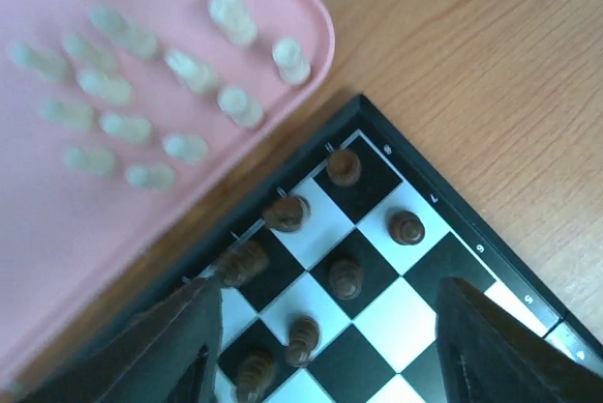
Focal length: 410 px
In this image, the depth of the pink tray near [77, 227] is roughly 0.217 m.
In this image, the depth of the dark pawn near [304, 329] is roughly 0.184 m.
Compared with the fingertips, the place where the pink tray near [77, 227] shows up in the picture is higher.
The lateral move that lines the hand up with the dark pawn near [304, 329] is 0.011 m left.
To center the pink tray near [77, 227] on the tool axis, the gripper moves 0.137 m left and 0.055 m down.
